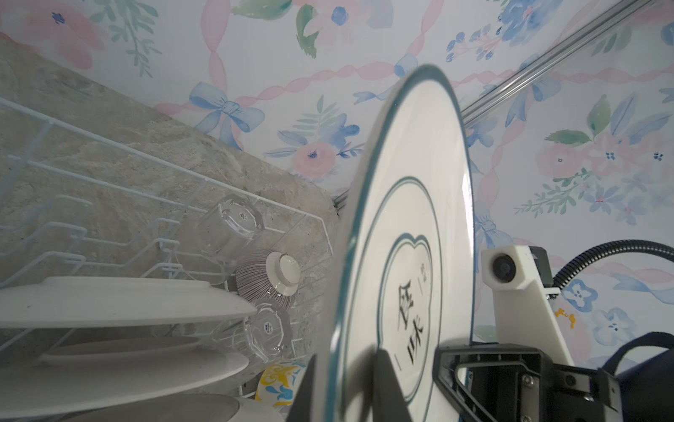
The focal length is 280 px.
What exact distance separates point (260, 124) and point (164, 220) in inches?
11.30

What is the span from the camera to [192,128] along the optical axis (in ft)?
1.798

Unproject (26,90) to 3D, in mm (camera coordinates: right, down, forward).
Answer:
(-371, -136, 346)

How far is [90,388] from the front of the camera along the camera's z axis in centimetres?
15.8

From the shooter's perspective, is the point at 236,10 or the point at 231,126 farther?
the point at 231,126

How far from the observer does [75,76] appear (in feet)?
1.330

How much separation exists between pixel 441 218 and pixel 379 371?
3.86 inches

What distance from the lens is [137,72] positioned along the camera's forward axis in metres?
0.441

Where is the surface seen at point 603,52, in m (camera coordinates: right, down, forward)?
(0.654, -0.364, 0.666)

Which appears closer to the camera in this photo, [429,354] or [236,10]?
[429,354]

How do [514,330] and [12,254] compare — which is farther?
[12,254]

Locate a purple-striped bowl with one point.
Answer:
(267, 280)

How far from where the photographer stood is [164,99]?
48.9cm

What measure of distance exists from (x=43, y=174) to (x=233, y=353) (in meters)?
0.292

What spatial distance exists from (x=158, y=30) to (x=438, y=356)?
1.671ft

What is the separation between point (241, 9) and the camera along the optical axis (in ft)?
1.376

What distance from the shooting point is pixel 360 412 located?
6.8 centimetres

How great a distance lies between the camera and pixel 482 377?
19.5 centimetres
